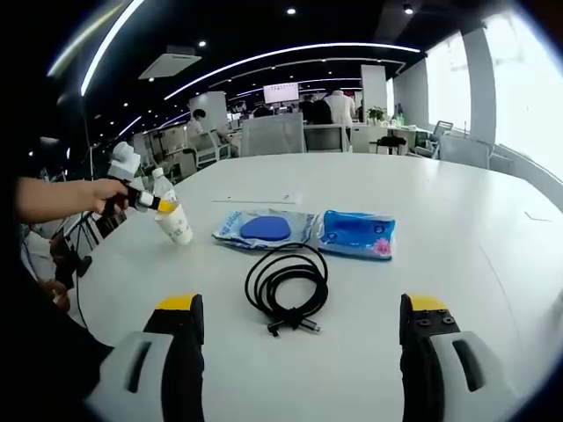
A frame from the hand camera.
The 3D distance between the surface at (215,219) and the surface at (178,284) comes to 238 millimetres.
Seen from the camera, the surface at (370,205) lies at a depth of 470 millimetres.
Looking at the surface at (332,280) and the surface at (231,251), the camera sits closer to the surface at (332,280).
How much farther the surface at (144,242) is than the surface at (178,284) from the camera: 130 millimetres.
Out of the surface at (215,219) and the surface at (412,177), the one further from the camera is the surface at (412,177).
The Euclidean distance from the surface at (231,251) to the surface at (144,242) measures 327 millimetres.
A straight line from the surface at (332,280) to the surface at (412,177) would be 604 millimetres long.
